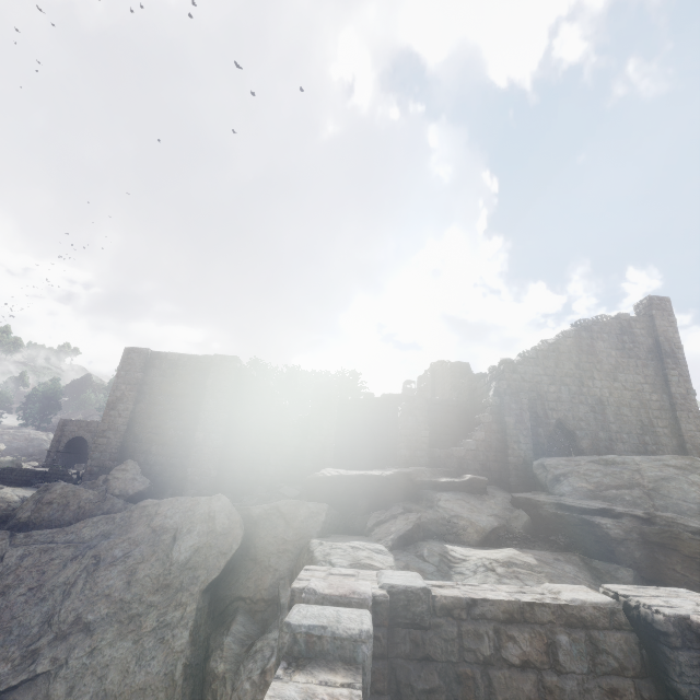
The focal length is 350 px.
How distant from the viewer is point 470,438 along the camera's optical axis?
59.4ft

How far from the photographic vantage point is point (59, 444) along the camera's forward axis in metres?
33.5

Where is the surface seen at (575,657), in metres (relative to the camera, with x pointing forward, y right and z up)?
(4.40, 2.84, -3.87)

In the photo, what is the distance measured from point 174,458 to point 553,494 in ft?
55.6

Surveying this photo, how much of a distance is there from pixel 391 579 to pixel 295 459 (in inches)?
498

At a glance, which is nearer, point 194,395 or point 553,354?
point 194,395

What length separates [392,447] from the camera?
22000mm

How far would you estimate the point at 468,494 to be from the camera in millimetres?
14492

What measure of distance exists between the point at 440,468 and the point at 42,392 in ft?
258

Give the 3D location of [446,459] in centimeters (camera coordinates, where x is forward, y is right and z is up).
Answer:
(1739, 481, -546)

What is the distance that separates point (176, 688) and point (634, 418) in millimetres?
22450

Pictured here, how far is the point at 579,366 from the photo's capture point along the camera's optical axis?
19.6 metres

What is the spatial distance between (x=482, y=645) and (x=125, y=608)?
10341mm

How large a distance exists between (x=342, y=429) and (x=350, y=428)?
501 millimetres

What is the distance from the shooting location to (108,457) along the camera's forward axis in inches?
646

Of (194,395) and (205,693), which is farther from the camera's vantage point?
(194,395)

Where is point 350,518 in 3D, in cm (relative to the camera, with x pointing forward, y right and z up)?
(1311, 2, -633)

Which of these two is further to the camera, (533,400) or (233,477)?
(533,400)

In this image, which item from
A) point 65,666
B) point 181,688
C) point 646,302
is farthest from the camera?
point 646,302

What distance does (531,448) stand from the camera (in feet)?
57.5

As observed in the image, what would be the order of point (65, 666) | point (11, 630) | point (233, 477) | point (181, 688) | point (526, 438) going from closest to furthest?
point (181, 688)
point (65, 666)
point (11, 630)
point (233, 477)
point (526, 438)

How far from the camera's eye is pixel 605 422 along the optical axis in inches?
732

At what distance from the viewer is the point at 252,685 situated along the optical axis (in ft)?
24.9
